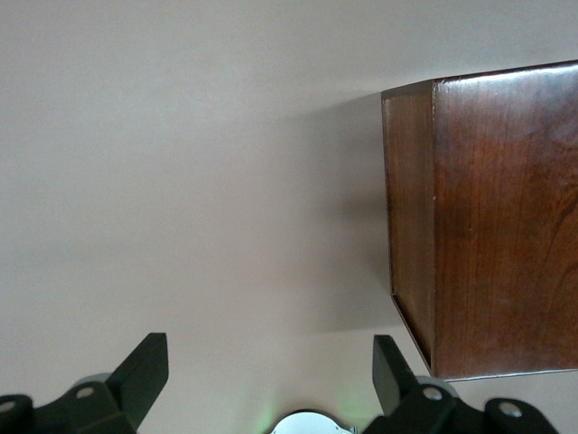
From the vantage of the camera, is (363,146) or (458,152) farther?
(363,146)

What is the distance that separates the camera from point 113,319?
2.118 ft

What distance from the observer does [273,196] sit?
57.3 centimetres

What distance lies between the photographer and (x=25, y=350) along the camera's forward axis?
66.7cm

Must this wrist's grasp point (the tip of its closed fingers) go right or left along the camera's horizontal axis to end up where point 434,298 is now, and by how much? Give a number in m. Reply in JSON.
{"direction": "right", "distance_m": 0.169}

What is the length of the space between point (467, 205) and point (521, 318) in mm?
153

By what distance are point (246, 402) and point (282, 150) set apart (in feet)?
1.65

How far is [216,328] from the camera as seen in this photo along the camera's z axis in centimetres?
64.8

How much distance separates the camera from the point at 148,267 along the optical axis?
0.61 metres

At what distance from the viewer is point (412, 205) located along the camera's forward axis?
1.423ft

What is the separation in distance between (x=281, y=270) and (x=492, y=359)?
1.097 ft

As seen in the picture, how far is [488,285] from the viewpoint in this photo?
379mm

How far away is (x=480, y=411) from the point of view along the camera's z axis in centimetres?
10.5

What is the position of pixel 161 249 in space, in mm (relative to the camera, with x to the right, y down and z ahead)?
(-226, 49, 604)

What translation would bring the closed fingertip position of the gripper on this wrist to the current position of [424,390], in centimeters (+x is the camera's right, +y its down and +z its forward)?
(5.2, -0.9, -5.5)

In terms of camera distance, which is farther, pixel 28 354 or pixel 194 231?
pixel 28 354

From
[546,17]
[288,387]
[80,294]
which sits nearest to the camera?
[546,17]

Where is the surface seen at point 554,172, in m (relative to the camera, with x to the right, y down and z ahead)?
(0.259, -0.048, 0.343)

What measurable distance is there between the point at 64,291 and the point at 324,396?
52.8cm

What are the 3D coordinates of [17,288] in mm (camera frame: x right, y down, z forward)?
(-498, 123, 630)

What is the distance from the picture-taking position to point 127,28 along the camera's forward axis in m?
0.51

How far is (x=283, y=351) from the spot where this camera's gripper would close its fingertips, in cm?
52.8

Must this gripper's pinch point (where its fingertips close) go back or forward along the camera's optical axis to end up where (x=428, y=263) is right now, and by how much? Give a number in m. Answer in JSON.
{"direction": "forward", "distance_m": 0.229}

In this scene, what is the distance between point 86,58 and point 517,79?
1.845 feet

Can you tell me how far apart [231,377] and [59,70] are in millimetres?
601

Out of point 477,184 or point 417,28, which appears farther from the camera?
point 417,28

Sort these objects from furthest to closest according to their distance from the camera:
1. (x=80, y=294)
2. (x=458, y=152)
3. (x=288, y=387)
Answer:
1. (x=288, y=387)
2. (x=80, y=294)
3. (x=458, y=152)
